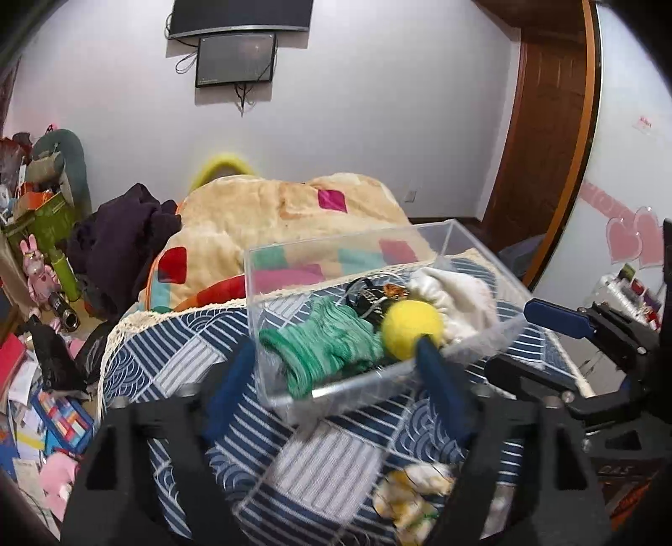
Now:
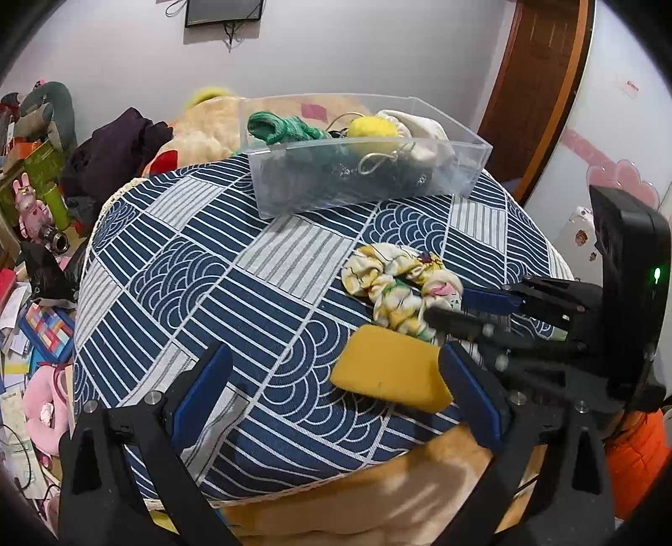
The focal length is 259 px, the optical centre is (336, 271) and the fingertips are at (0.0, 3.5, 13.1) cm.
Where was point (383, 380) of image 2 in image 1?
out of view
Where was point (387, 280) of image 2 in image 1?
[416, 513]
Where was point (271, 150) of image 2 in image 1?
[295, 401]
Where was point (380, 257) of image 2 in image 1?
[412, 485]
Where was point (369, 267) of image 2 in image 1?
[401, 498]
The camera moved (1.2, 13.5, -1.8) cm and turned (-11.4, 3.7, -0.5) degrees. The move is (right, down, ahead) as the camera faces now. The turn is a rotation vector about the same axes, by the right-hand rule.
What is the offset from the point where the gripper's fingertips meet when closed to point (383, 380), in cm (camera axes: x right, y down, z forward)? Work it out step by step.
In image 1: out of view, so can't triangulate
Depth ≈ 11.5 cm
Right of the camera ≈ 2.2 cm
Down from the camera ≈ 5.2 cm
Offset = (right, down, depth) - fingertips = (2.2, 5.2, 11.5) - (0.0, 3.5, 13.1) = (2.2, 1.7, -1.6) cm
Is that point where the fingertips would close? maybe
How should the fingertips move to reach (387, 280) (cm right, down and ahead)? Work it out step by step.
In image 1: (416, 513)
Lens distortion: too large to triangulate
Depth ≈ 17.0 cm
Right of the camera = (x - centre x) · depth / focal length = (387 - 336) · 17.0 / 259 = 3.3 cm
Down from the camera = (y - centre y) · depth / focal length = (280 - 271) · 17.0 / 259 = 0.6 cm
Offset = (right, down, depth) - fingertips = (3.3, 0.6, 17.0) - (0.0, 3.5, 13.1) = (3.3, -2.9, 3.9) cm
Is that point where the fingertips would close? no
